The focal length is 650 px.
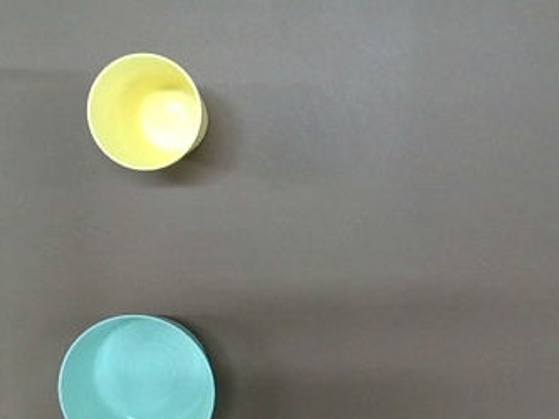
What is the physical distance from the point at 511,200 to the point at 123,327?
1.074ft

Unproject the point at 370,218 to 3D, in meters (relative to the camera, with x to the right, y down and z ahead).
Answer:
(0.072, 0.008, 0.513)

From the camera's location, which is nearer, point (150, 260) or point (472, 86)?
point (472, 86)

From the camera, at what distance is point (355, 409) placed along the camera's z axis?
20.87 inches

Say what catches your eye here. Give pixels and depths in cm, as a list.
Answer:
- cup [145, 111]: 50.9 cm

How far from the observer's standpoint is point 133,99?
1.638 feet

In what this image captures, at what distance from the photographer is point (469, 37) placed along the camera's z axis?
19.46 inches

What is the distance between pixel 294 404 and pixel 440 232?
0.610 ft

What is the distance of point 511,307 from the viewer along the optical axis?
20.19 inches

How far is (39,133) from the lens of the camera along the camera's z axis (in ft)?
1.72

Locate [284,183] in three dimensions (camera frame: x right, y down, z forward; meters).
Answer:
(0.004, -0.020, 0.515)

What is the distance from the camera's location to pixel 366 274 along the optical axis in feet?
1.70

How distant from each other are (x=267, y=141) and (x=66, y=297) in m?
0.21

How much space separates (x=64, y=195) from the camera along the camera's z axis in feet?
1.73

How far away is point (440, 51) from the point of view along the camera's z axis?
497 mm

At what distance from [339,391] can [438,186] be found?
0.608 ft
